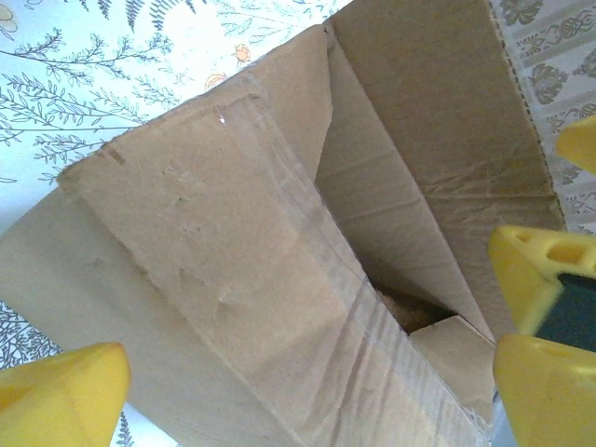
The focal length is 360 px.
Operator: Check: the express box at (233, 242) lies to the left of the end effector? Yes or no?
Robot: yes
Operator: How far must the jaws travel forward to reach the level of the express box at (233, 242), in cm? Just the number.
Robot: 2
